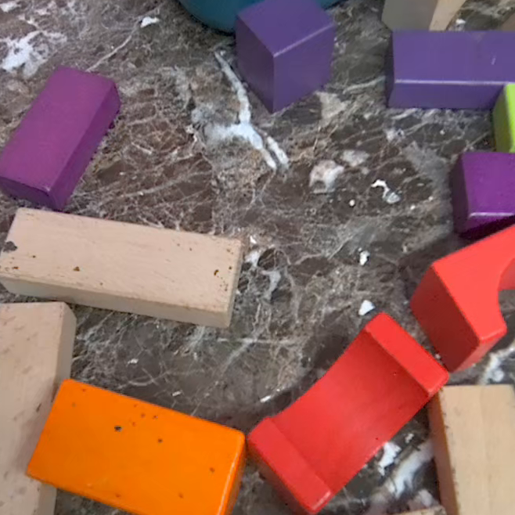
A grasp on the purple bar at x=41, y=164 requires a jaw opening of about 3.2 cm.
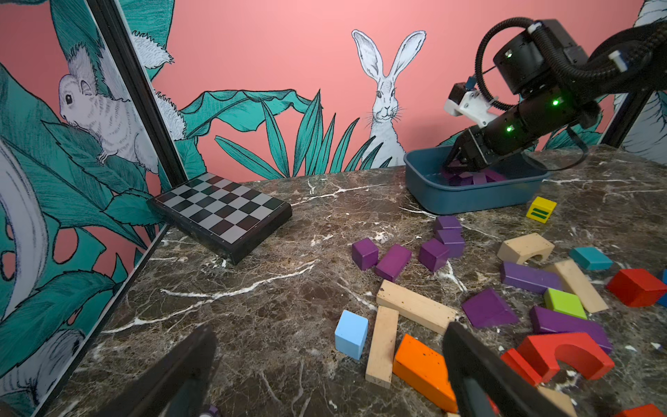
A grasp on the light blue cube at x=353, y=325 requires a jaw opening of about 3.1 cm.
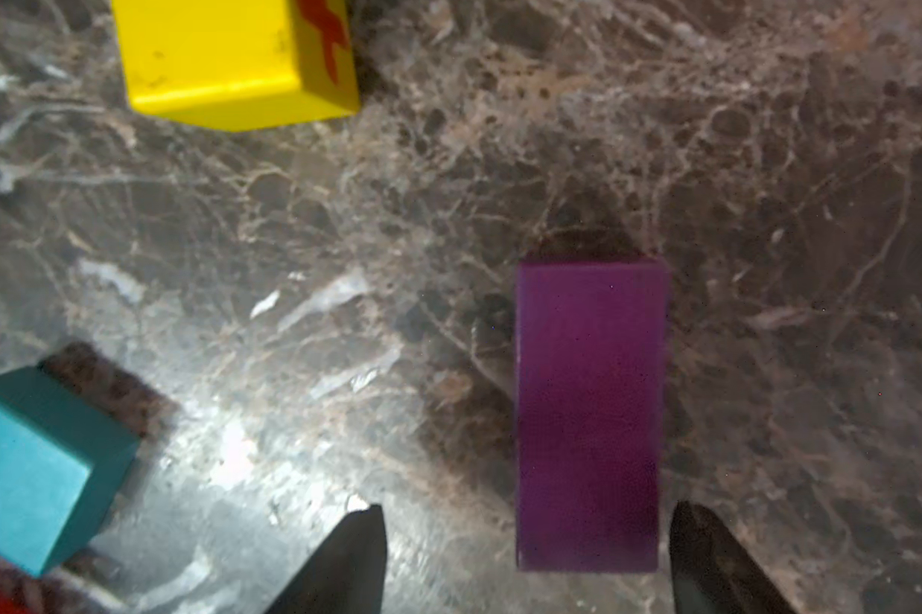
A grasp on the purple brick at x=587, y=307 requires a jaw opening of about 2.8 cm.
